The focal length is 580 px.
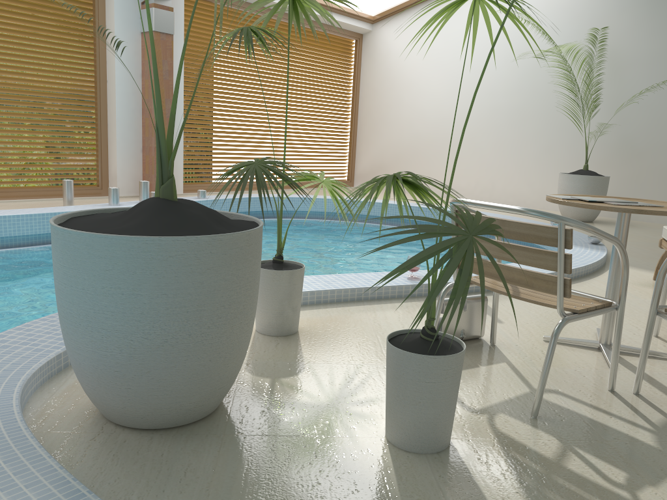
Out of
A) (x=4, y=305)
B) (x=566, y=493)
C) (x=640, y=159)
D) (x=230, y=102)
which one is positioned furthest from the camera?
(x=230, y=102)

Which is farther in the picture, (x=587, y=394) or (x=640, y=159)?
(x=640, y=159)

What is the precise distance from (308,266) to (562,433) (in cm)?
368

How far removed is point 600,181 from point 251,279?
282 inches

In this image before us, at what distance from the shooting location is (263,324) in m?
2.75

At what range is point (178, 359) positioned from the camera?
169 cm

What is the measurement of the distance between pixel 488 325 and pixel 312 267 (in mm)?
2554

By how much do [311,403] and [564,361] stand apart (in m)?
1.26

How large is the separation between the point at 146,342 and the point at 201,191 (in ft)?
20.0

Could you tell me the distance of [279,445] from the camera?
1775mm

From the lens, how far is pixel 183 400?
1763 millimetres

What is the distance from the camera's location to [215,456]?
1.70 meters

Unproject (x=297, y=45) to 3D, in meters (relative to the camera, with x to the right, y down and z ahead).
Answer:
(-0.66, -3.70, 10.47)

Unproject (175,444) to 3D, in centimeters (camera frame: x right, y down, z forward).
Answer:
(-48, 59, 175)

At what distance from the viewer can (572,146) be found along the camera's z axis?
9010 millimetres

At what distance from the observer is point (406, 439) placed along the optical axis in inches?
69.8

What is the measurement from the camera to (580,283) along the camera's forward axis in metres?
4.21

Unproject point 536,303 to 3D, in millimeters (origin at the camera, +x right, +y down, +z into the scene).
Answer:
(792, 207, 2254)

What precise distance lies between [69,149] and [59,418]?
6647mm

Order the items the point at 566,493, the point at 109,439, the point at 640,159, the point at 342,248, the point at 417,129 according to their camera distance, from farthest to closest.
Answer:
1. the point at 417,129
2. the point at 640,159
3. the point at 342,248
4. the point at 109,439
5. the point at 566,493

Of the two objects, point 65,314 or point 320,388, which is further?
point 320,388

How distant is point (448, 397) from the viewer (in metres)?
1.74
